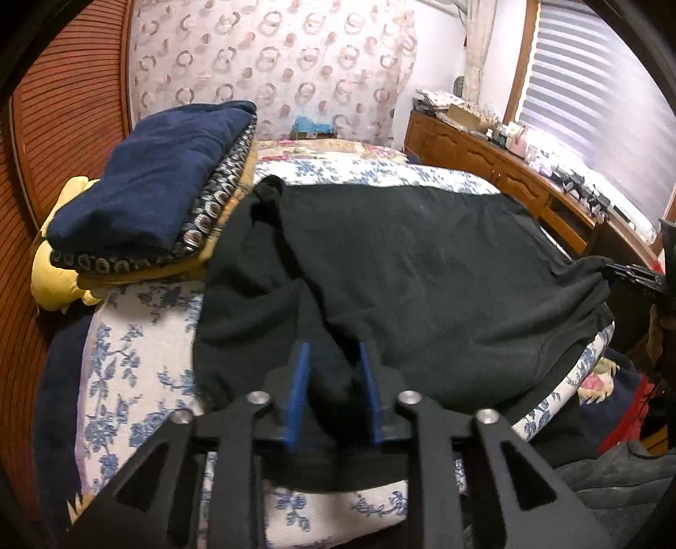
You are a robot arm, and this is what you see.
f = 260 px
(1) Q: distance between the surface at (503, 92) and the surface at (214, 264)?
Solution: About 233.8 cm.
(2) the surface at (304, 175) vs the surface at (232, 89), which is further away
Solution: The farther one is the surface at (232, 89).
(3) how far away is the surface at (260, 97) from the surface at (429, 357)
Solution: Roughly 211.5 cm in a straight line.
